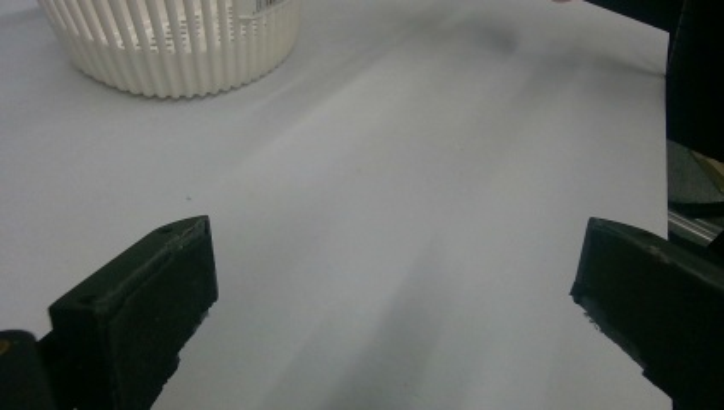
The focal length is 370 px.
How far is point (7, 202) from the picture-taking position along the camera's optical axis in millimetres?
160

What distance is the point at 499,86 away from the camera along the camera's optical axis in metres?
0.300

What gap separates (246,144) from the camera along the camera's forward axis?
0.208 metres

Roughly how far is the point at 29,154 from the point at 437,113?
0.763ft

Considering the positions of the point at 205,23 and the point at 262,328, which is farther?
the point at 205,23

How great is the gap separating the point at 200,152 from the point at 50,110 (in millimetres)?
85

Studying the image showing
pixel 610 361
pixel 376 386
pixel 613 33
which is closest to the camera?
pixel 376 386

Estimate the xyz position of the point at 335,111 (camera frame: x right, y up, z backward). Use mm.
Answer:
(-17, 61, -240)

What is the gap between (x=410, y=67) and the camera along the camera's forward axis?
0.295 metres

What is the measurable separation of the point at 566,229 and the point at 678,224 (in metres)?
1.358

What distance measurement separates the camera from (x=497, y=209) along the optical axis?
21.0 centimetres

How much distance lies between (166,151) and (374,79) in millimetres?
152

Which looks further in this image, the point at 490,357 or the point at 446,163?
the point at 446,163

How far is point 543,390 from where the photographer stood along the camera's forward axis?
14.8 centimetres

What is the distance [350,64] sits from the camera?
281mm

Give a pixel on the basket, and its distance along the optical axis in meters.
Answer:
[171,43], 0.189 meters

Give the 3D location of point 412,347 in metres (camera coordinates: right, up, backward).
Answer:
(0.020, -0.058, -0.150)

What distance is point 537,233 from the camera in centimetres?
20.3
